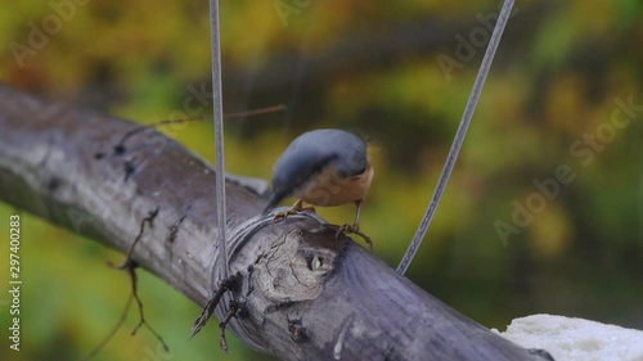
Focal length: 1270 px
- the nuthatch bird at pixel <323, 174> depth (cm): 87.6
